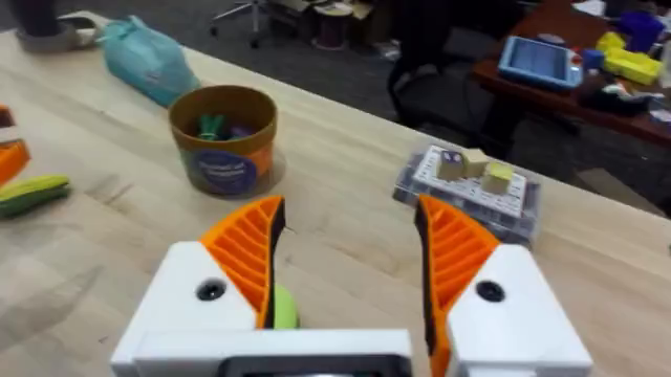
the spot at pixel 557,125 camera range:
2.44 meters.
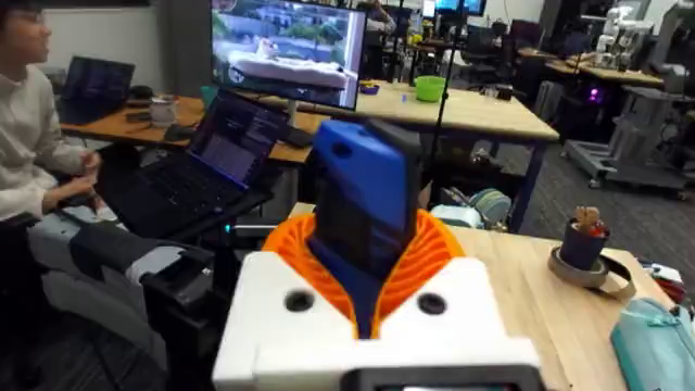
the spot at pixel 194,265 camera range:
0.41 meters.
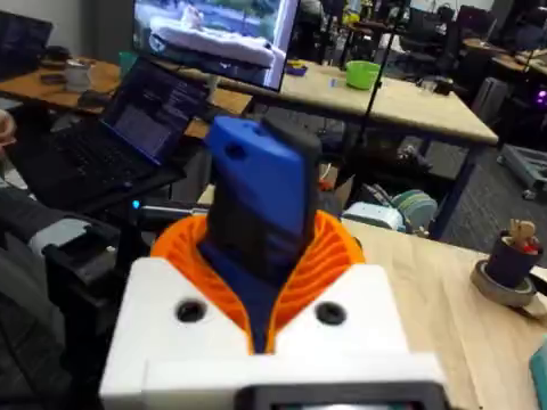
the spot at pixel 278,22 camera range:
1.42 meters.
